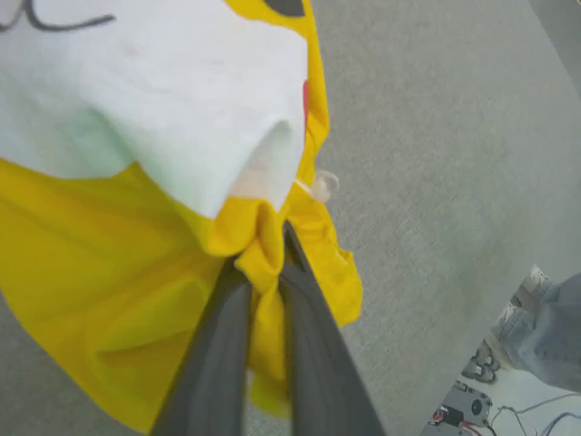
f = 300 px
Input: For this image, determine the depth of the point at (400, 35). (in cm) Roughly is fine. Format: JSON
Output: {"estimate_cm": 26}
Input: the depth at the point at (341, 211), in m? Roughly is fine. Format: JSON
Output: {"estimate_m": 0.20}
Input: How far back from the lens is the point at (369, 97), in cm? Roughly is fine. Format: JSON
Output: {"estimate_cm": 22}
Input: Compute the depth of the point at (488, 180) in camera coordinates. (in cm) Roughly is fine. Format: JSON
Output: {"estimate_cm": 29}
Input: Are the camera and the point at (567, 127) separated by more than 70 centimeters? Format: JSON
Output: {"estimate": false}
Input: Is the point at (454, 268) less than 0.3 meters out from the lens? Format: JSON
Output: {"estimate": true}
